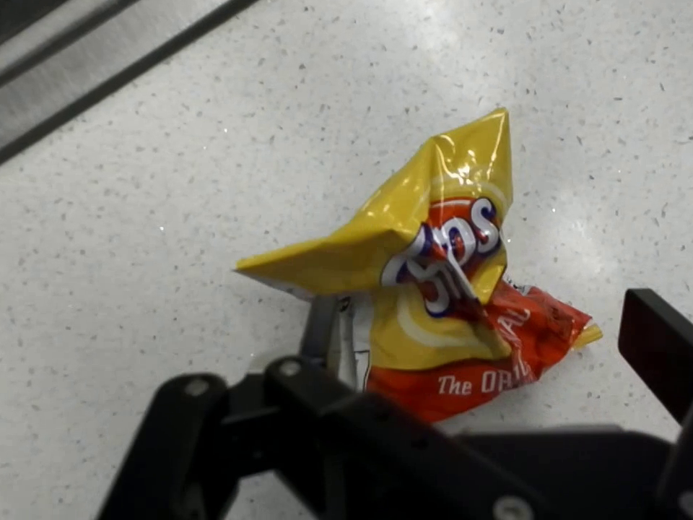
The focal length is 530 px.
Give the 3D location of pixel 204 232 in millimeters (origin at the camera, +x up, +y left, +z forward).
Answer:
(13, 67, 258)

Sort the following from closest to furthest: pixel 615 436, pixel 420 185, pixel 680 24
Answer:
pixel 615 436
pixel 420 185
pixel 680 24

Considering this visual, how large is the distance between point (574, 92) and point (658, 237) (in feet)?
0.269

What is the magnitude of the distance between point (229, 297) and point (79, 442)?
100 mm

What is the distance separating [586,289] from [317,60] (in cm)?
17.1

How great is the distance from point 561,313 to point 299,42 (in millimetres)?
174

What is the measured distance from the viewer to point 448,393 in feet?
0.685

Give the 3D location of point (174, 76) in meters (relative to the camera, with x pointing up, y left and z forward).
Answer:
(0.087, 0.081, 0.257)

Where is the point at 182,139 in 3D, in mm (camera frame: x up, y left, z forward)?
(57, 78, 258)

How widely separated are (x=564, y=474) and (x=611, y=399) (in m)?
0.189

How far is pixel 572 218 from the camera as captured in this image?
253 millimetres

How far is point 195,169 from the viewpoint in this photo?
0.258 meters

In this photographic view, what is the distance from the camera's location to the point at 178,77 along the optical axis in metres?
0.257

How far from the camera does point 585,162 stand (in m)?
0.252

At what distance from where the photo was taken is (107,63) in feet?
0.819

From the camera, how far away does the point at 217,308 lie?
25.9cm

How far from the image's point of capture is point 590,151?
252mm

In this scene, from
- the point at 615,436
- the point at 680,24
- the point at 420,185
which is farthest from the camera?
the point at 680,24

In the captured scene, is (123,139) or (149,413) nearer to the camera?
(149,413)

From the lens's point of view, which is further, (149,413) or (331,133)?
(331,133)

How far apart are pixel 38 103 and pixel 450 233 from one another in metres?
0.200

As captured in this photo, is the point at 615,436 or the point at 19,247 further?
the point at 19,247

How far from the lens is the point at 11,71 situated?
0.827ft
